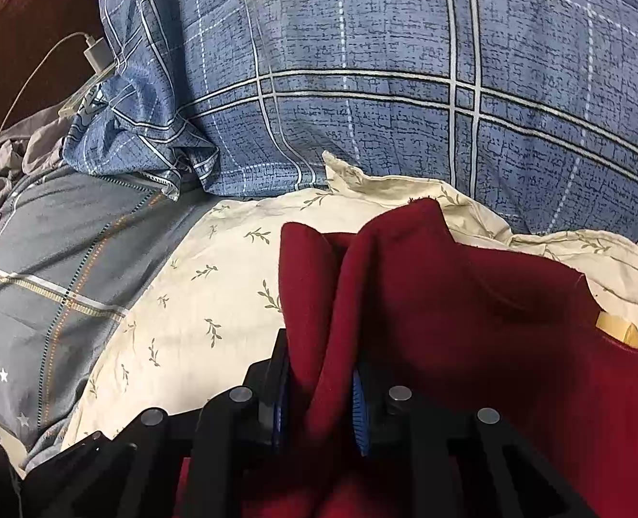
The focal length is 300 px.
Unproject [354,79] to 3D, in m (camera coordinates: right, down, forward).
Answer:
(0.022, -0.112, 0.160)

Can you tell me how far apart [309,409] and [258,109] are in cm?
21.5

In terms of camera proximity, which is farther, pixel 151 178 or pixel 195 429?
pixel 151 178

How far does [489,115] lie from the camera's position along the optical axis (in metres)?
0.129

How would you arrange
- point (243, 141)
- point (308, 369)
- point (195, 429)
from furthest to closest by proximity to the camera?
point (243, 141) > point (308, 369) > point (195, 429)

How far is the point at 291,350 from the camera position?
100 millimetres

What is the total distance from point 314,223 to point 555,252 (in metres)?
0.174

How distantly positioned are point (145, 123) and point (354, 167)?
0.224m

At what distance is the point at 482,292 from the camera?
118 millimetres

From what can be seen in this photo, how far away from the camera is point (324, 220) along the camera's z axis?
199 mm

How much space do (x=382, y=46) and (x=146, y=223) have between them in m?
0.277

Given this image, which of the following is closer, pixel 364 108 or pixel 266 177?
pixel 364 108

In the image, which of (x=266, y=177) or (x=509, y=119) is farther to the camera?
(x=266, y=177)

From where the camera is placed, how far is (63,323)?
0.672 feet

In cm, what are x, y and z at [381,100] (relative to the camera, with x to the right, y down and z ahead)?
(3.8, -9.7, 16.1)

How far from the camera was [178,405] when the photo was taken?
148mm

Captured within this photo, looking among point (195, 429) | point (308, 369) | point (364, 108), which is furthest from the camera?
point (364, 108)

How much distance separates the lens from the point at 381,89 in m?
0.155

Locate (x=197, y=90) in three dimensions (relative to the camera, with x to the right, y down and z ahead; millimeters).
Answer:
(-115, -161, 231)

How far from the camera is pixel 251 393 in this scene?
0.252 feet

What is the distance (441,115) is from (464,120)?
14 millimetres

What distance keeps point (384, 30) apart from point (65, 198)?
32.9 cm

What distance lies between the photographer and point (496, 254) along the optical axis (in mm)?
128
